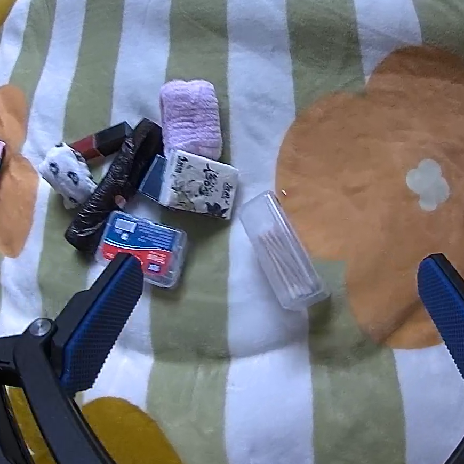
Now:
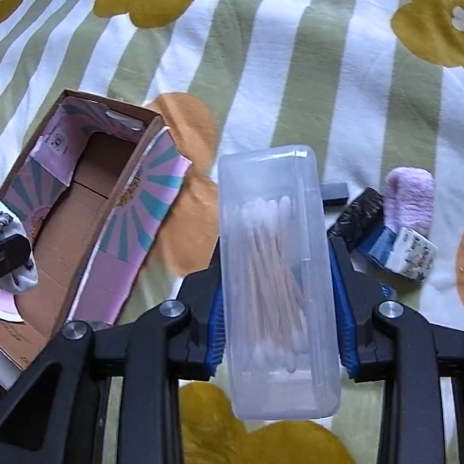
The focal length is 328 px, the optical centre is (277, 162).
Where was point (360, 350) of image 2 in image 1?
on the gripper
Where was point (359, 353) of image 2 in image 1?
on the gripper
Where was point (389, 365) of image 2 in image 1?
on the gripper
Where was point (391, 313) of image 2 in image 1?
on the gripper
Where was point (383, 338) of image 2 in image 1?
on the gripper
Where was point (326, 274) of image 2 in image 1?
moved
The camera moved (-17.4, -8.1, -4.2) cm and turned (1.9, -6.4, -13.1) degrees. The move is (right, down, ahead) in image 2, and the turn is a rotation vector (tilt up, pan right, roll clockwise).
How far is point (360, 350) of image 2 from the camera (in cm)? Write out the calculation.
In image 1: it moves with the camera, so can't triangulate
Estimated depth ≈ 6.9 cm
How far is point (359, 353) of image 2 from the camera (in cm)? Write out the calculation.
In image 1: it moves with the camera, so can't triangulate
Estimated depth ≈ 6.8 cm
